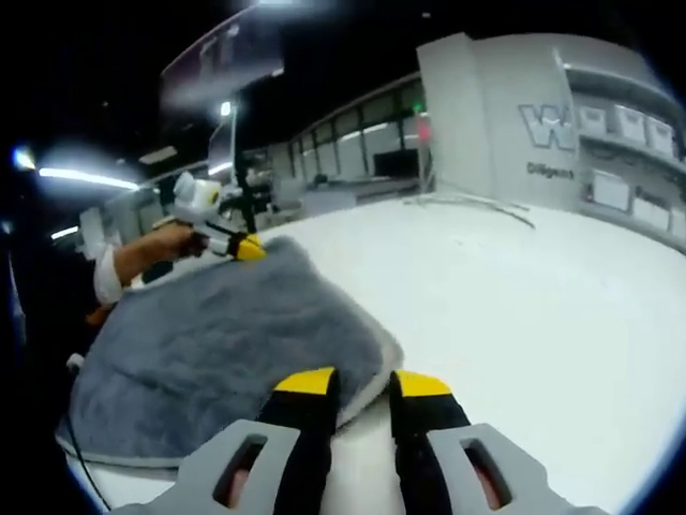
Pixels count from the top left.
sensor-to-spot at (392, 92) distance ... 2.98 m
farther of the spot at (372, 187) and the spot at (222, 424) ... the spot at (372, 187)
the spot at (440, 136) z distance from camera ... 2.16 m
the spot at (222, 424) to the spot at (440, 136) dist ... 2.79 m
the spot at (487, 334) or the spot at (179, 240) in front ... the spot at (487, 334)
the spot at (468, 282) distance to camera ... 0.22 m
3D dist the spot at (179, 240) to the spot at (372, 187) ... 2.07 m
